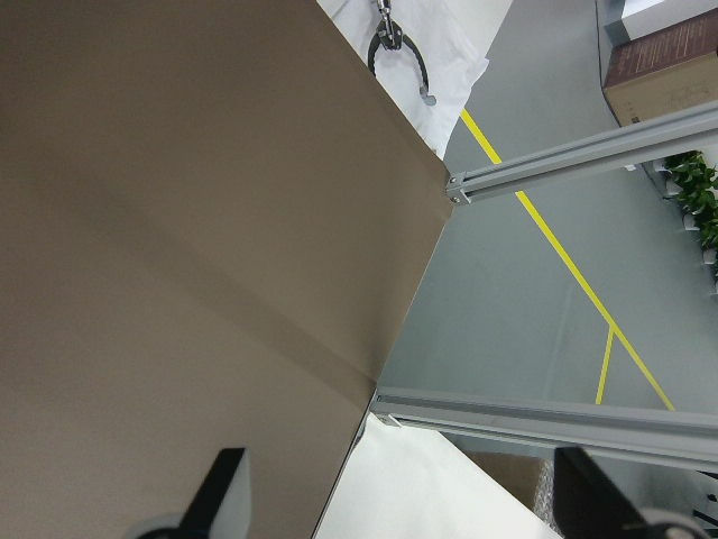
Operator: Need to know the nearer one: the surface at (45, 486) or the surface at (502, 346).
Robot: surface at (45, 486)
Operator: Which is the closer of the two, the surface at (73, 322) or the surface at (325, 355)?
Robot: surface at (73, 322)
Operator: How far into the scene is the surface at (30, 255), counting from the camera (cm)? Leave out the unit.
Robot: 37.0
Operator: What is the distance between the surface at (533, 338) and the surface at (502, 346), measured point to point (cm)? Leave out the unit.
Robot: 26.5
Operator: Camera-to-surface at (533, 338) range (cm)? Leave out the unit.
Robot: 226.4
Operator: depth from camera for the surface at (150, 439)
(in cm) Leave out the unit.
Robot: 40.5
